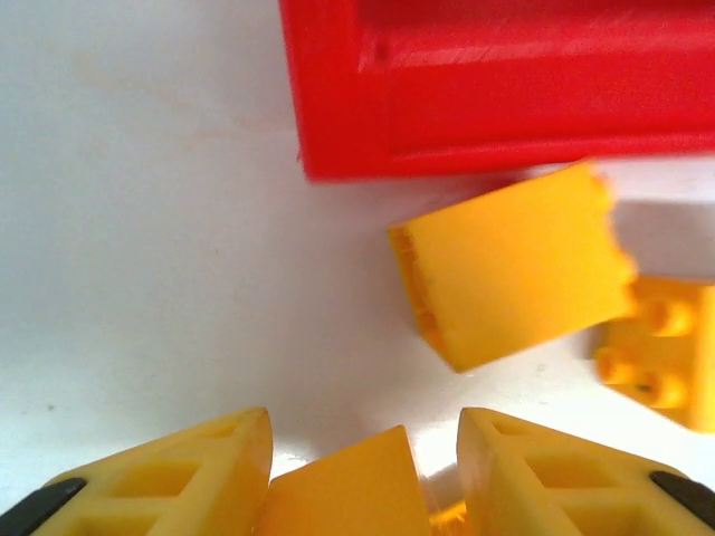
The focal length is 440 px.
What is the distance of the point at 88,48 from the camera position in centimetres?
10.7

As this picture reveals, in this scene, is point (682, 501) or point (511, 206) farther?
point (511, 206)

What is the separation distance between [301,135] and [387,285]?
51mm

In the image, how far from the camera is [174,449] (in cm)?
7.3

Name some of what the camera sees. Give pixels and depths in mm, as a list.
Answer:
- yellow lego (348, 491): 79 mm

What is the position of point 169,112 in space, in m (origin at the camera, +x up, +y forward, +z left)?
(0.039, 0.109, 0.047)

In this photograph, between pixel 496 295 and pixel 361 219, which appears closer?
pixel 496 295

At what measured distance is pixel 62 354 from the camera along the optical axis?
111mm

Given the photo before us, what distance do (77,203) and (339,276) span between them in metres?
0.068

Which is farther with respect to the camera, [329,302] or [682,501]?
[329,302]

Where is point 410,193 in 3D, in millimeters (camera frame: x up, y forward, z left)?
(19, 115, -14)

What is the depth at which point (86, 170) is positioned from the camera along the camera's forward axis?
4.27 inches

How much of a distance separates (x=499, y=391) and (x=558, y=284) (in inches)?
1.79

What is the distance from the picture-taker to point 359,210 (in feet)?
0.376

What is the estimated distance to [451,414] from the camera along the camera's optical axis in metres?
0.120

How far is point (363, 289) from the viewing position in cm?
11.6

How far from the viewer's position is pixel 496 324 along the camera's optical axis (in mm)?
87

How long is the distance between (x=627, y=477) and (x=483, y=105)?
6.2cm
